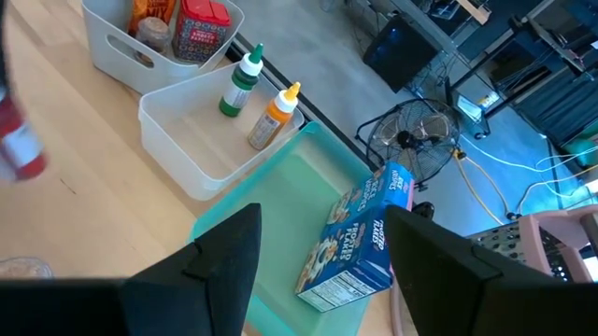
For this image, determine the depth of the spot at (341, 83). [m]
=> 2.36 meters
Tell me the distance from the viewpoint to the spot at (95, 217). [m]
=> 0.30 meters
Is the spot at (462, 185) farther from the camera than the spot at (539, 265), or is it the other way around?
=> the spot at (462, 185)
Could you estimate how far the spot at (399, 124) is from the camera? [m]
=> 1.80 meters
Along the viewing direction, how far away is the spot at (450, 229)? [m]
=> 2.06 meters
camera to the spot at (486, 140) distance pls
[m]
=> 3.15 meters
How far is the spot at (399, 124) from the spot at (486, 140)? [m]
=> 1.93 meters
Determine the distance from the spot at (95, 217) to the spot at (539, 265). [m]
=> 0.44 meters
